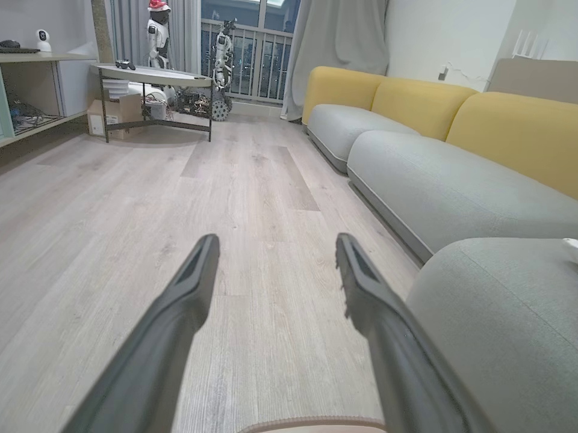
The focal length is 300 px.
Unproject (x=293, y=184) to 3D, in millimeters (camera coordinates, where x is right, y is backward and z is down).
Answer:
(24, -1713, -190)

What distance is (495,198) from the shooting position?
0.913 meters

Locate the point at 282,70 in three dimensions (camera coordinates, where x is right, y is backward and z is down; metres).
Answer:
(-0.091, -3.639, -1.844)

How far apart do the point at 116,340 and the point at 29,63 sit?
169.4 centimetres

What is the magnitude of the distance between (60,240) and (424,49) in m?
3.025

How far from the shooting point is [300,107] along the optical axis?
137.90 inches

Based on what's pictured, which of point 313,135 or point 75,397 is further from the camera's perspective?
point 313,135

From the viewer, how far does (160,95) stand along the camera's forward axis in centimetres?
271.5

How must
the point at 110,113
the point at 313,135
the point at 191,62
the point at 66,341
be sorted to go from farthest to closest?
the point at 191,62
the point at 313,135
the point at 110,113
the point at 66,341

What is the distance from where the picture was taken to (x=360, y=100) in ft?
9.208

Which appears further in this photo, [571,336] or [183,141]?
[183,141]

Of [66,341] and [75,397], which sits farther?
[66,341]

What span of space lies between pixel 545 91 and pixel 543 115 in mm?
424

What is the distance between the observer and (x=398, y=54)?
3.014 metres

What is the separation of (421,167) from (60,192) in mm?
1537

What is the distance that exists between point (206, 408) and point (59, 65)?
1.878 metres

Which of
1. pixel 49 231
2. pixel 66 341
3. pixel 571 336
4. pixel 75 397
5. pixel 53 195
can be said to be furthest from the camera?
pixel 53 195

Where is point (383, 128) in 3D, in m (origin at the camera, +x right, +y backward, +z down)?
(0.586, -1.825, -0.549)

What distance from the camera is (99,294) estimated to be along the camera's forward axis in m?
0.791

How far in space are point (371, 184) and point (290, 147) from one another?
1.109 m

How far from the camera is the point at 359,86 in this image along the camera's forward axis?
275.7cm

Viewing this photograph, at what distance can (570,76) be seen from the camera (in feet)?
4.544

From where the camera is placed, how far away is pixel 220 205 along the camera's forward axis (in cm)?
135.8
